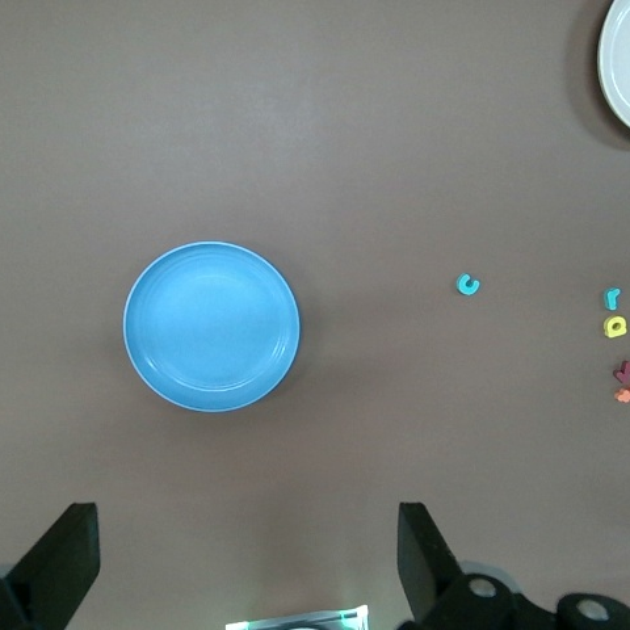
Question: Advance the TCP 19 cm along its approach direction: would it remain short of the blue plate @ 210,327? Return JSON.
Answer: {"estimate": true}

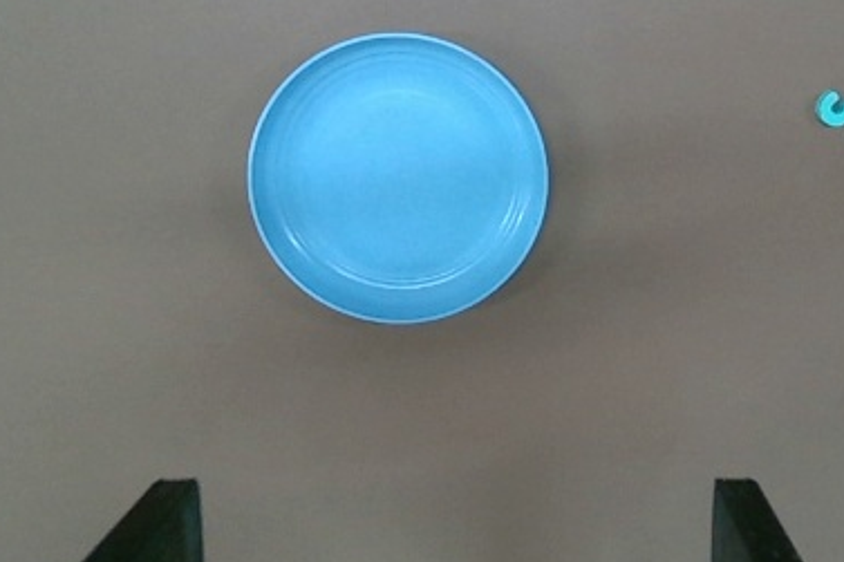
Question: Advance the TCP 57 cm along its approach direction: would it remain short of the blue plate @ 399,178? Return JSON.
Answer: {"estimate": false}

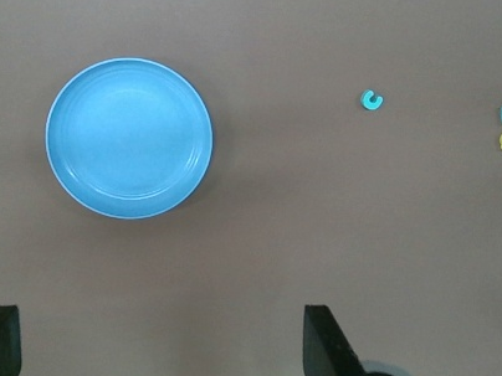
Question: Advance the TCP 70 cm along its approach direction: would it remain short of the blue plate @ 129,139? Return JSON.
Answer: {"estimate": false}

